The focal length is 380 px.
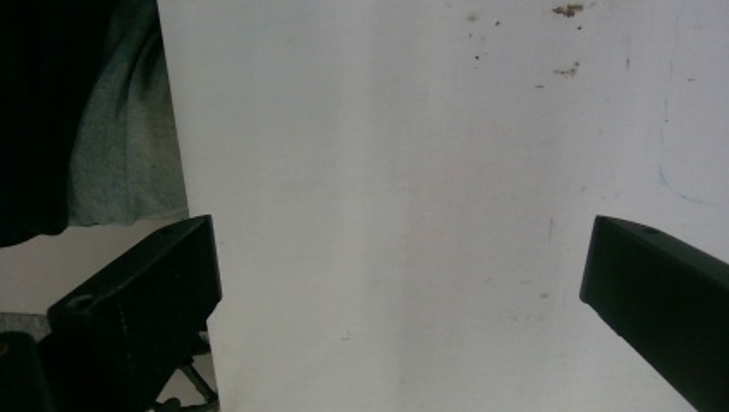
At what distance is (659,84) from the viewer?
0.219 m

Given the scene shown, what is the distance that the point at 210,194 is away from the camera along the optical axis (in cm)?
24.5

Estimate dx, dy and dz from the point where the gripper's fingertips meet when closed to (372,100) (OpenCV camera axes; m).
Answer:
(-0.004, -0.071, 0.115)

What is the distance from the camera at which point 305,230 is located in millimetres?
249

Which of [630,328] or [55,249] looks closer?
[630,328]

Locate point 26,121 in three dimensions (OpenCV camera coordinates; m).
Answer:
(-0.263, -0.066, 0.289)

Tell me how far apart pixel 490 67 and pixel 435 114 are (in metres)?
0.041

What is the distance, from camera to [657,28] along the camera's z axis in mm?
212

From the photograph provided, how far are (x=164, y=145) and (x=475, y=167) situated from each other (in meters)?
0.254

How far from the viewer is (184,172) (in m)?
0.243

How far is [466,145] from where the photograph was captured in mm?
232

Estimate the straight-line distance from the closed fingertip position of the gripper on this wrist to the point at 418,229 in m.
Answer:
0.137

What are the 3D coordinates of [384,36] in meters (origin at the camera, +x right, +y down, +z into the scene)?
(0.012, -0.099, 0.219)

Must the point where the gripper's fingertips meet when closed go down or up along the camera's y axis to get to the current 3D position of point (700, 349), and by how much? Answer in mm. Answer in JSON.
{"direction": "down", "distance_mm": 19}

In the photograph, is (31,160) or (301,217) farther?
(31,160)

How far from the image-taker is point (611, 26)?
213mm

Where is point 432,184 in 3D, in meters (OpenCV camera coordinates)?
(0.044, -0.013, 0.238)

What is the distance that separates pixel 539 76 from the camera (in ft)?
0.724

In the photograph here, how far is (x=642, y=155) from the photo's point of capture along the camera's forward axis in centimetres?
22.9

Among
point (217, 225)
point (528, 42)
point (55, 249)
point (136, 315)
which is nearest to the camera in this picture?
point (136, 315)

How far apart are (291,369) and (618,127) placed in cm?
27.2

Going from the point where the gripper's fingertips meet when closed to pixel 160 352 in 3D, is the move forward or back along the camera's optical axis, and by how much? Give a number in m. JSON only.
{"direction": "back", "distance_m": 0.042}

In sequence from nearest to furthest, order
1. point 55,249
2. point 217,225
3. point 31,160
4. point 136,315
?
point 136,315, point 217,225, point 31,160, point 55,249

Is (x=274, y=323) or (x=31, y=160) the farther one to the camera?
(x=31, y=160)

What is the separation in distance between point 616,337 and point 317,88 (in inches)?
10.40

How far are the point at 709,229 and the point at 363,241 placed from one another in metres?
0.222

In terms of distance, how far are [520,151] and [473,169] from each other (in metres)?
0.030
